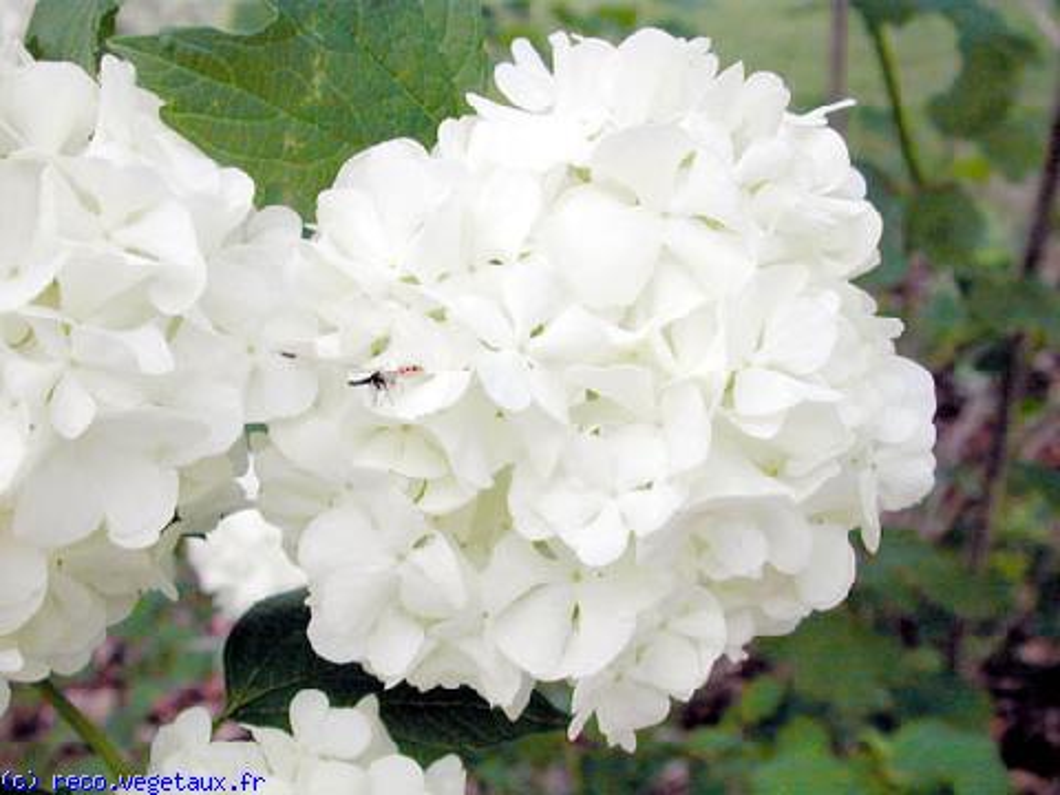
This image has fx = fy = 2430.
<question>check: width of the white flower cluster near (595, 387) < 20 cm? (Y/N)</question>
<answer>Y</answer>
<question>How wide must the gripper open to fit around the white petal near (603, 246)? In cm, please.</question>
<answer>About 1.3 cm</answer>
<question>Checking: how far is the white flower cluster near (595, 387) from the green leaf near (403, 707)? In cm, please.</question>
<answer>About 6.9 cm</answer>
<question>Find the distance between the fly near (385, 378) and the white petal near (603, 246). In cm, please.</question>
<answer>About 2.6 cm</answer>
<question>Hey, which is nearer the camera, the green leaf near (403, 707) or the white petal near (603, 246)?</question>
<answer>The white petal</answer>
